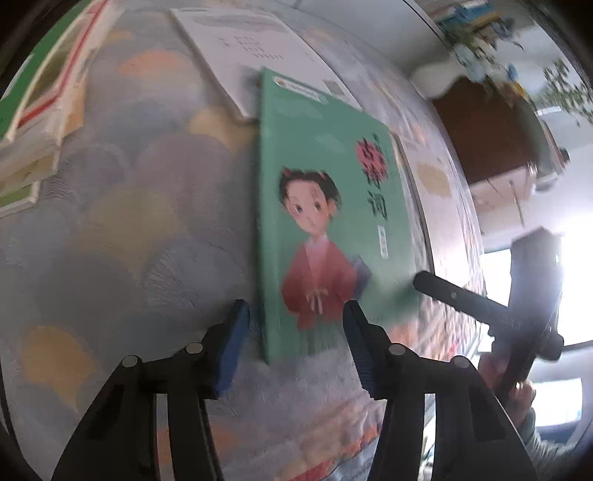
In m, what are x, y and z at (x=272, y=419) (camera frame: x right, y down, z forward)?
(-0.014, 0.106, 0.110)

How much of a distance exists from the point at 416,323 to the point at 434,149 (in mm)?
328

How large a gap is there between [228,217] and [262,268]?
0.112ft

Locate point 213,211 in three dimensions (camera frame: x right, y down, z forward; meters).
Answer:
(-0.045, -0.019, 0.119)

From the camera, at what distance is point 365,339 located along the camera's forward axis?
8.3cm

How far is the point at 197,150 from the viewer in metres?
0.119

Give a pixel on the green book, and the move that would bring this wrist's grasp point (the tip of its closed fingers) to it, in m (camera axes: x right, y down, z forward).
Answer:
[326,207], offset (0.022, -0.062, 0.025)

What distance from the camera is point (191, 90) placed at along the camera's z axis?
12.2 centimetres

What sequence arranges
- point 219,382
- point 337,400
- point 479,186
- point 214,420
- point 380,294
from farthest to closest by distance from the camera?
point 479,186
point 380,294
point 337,400
point 214,420
point 219,382

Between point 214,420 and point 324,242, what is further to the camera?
point 324,242

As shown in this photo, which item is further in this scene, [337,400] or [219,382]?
[337,400]

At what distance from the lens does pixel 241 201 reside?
128mm

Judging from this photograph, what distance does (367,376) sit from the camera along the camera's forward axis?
0.238ft

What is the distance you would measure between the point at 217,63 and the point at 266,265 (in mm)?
171

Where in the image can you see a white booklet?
(244,48)

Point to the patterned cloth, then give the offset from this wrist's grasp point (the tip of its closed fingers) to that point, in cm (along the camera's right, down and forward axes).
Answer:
(129, 229), offset (-8.3, -4.3, -3.8)

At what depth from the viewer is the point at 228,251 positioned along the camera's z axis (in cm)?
11.9

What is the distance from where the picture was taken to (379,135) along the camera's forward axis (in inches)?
8.68

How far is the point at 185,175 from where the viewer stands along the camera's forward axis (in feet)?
0.371

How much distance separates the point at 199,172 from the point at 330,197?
0.091m
